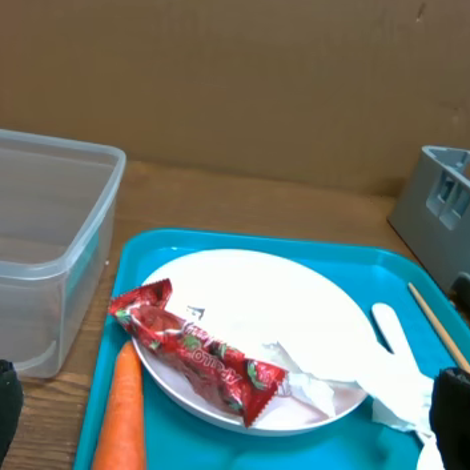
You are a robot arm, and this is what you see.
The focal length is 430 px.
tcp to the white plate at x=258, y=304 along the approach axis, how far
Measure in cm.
23.0 centimeters
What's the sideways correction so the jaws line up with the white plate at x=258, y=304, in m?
right by 0.026 meters
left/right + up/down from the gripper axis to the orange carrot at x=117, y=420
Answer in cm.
left by 6.0 centimeters, then down by 12.5 centimeters
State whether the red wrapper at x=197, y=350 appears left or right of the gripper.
left
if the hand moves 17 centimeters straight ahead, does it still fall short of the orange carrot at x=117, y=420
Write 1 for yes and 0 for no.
0
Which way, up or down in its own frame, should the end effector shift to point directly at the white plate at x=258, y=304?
down
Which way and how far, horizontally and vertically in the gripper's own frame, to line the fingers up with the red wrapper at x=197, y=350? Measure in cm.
left by 1.8 centimeters, then down by 10.7 centimeters
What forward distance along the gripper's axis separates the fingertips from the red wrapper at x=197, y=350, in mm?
131 millimeters
